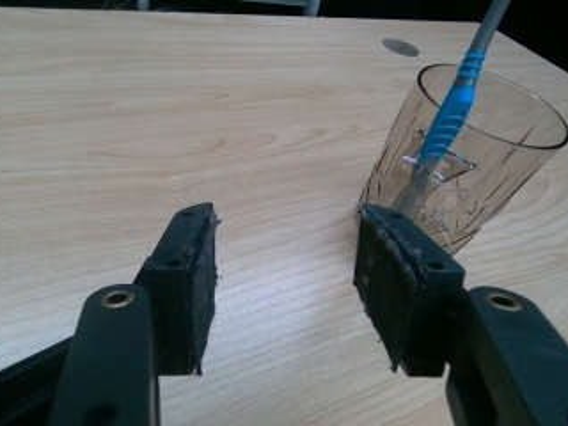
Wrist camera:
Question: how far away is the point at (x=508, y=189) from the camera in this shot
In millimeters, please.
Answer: It's roughly 200 mm from the lens.

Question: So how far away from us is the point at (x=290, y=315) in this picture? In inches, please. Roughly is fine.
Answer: 8 in from the camera.

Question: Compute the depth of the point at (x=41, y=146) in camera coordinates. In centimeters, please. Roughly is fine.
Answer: I'd say 24 cm.

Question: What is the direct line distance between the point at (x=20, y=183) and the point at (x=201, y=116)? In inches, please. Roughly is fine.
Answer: Close to 6 in.

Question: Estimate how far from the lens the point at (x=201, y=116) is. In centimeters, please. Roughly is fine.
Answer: I'd estimate 31 cm.

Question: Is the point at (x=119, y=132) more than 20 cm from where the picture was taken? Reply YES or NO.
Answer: YES.

